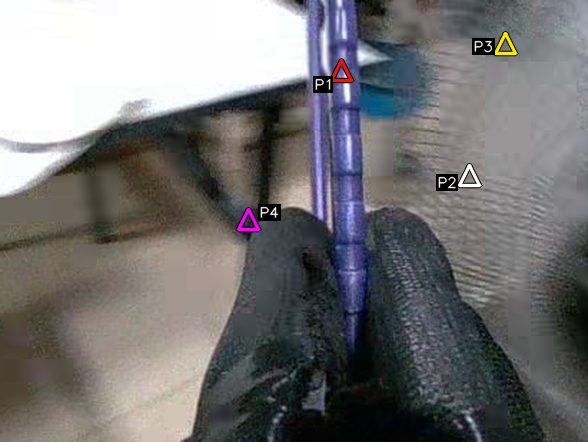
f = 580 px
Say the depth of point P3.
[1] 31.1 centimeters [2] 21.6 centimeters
1
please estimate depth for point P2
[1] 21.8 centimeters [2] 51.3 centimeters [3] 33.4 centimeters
3
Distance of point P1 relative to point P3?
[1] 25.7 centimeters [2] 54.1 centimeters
1
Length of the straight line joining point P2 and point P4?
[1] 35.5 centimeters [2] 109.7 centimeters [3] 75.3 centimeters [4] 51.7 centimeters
1
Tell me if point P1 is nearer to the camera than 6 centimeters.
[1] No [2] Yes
1
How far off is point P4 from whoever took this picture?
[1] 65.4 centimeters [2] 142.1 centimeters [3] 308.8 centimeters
1
